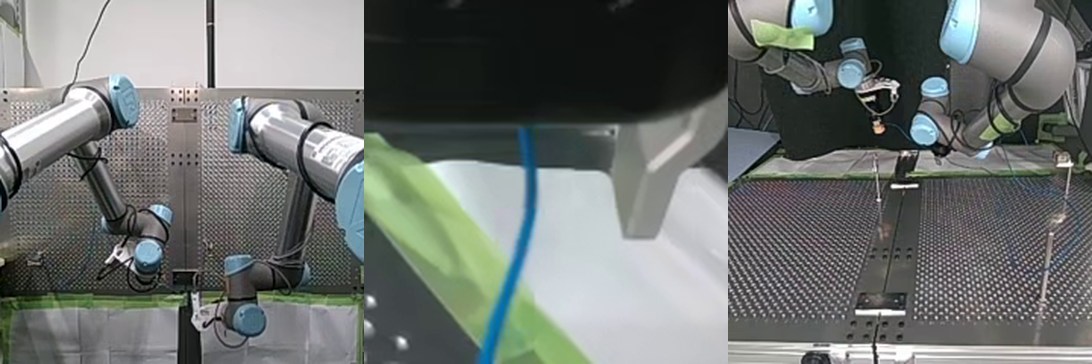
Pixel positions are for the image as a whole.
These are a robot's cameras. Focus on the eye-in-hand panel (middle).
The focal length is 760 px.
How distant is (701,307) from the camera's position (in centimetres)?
42.3

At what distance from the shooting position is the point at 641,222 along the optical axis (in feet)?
0.57

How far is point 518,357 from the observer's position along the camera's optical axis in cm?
29.5

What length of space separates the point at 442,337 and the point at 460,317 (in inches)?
0.66

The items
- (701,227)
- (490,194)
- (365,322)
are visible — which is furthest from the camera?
(701,227)

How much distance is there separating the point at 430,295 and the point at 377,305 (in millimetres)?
27

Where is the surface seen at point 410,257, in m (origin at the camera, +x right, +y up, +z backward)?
(-0.054, -0.031, -0.304)

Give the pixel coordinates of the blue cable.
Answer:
(503, 310)

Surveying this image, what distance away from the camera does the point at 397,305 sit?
0.28 meters

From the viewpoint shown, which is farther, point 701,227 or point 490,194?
point 701,227

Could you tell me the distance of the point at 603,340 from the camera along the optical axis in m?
0.34

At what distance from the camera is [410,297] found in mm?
285

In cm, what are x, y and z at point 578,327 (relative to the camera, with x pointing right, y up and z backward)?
(1.4, -6.3, -33.8)

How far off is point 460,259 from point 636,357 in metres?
0.09

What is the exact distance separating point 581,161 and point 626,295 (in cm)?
12.7

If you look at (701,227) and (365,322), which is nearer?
(365,322)

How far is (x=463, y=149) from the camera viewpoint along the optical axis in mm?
412

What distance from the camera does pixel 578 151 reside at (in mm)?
503
